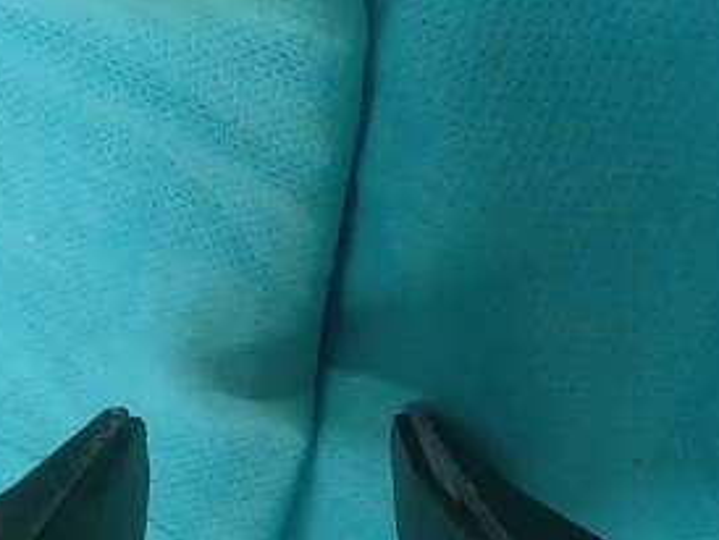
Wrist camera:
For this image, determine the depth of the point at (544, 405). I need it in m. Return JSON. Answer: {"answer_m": 0.143}
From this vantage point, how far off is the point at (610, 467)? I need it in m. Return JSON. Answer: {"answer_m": 0.144}
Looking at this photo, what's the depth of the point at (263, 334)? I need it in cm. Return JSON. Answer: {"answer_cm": 14.7}
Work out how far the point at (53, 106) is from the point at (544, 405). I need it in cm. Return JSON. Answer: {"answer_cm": 7.9}
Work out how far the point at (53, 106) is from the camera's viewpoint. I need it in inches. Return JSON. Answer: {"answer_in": 5.6}
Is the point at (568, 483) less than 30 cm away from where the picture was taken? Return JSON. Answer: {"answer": true}
